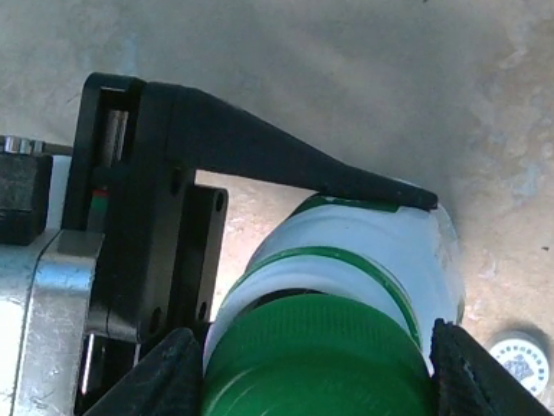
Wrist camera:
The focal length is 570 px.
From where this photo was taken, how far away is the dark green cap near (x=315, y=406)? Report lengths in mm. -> 89 mm
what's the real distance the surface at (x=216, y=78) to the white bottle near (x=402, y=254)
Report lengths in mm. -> 209 mm
